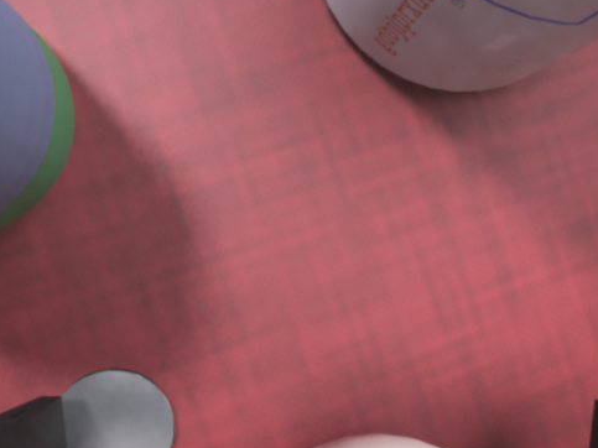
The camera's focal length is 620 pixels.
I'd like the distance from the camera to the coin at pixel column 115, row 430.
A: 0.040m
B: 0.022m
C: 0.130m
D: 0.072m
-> C
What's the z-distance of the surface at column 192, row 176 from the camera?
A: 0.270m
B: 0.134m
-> B
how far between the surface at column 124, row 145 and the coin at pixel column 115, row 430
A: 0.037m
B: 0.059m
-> B
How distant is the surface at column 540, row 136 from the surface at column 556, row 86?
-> 0.013m
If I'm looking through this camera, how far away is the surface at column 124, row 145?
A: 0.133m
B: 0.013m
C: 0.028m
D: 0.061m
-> A
